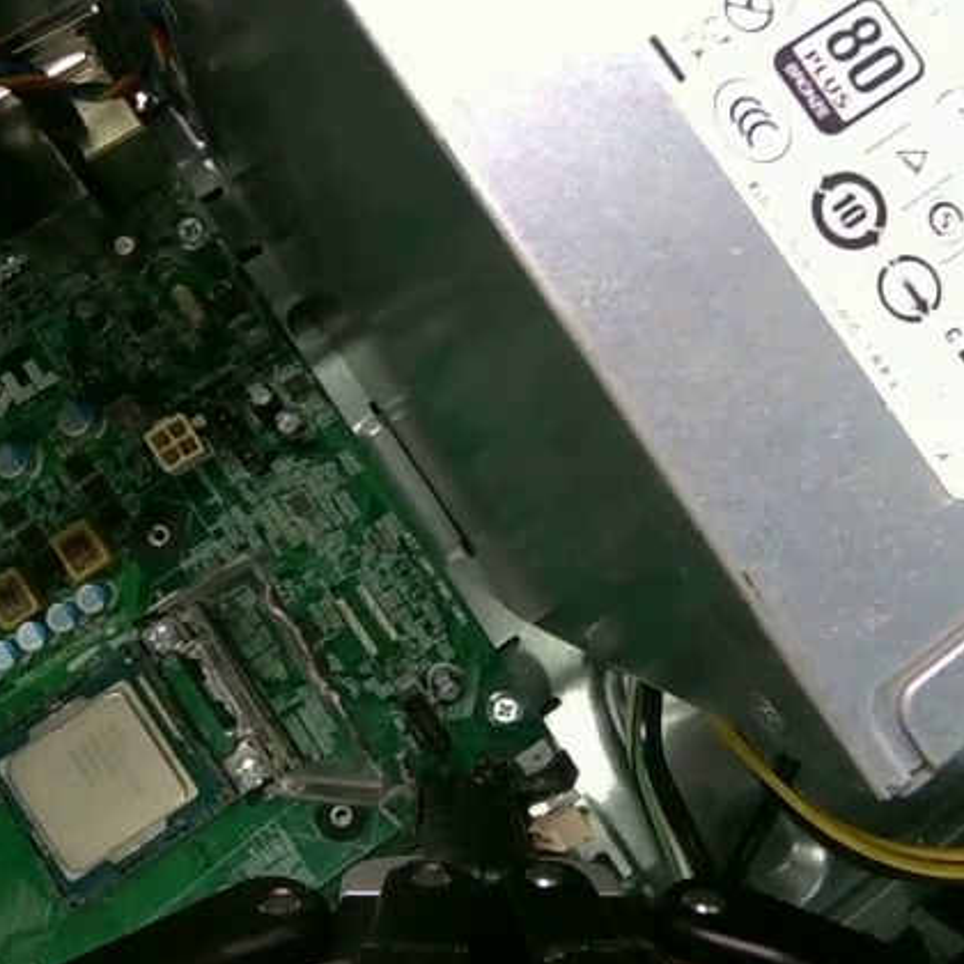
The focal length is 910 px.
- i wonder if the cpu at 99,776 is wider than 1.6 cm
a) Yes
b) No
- a
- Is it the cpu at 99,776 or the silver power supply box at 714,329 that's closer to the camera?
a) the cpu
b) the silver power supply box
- b
